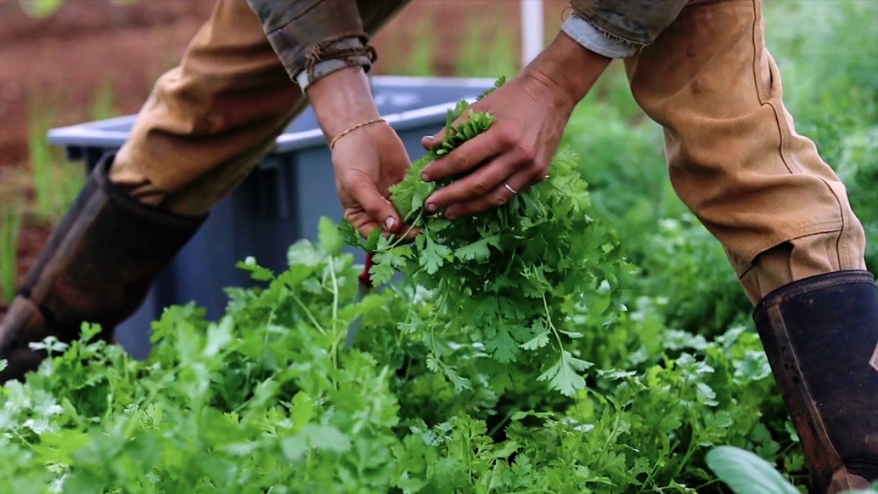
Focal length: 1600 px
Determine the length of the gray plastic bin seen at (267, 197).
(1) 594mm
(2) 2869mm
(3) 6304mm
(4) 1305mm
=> 1
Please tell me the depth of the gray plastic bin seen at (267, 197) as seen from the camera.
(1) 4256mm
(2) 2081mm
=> 2
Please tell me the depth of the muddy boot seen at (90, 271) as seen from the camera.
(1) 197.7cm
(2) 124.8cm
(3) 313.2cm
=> 1
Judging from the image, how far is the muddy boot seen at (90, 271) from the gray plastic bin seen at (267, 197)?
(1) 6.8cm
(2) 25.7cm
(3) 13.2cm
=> 2
